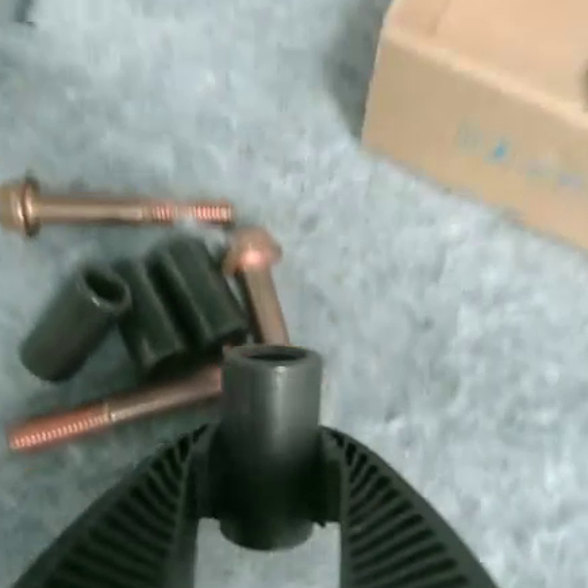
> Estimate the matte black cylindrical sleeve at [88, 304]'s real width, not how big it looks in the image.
That'd be about 1.7 centimeters.
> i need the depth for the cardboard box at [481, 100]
Close to 17.5 centimeters.
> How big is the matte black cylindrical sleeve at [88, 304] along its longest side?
About 3.7 centimeters.
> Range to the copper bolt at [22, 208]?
I'd estimate 19.1 centimeters.
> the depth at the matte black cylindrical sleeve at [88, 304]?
I'd estimate 16.3 centimeters.
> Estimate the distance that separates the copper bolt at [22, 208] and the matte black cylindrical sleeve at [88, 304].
approx 5.1 centimeters
